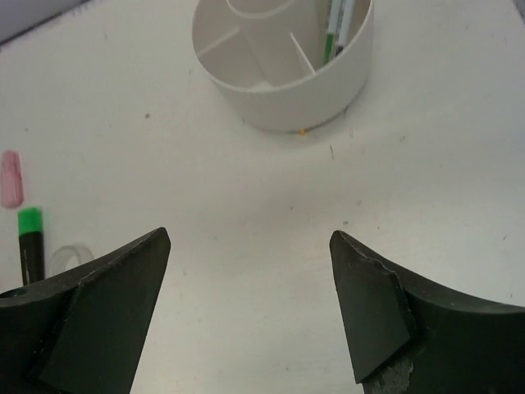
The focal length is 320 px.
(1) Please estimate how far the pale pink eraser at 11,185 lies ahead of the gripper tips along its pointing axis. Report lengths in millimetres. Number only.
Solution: 199
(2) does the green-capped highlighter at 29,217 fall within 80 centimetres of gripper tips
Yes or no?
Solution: Yes.
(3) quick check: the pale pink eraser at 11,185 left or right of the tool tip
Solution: left
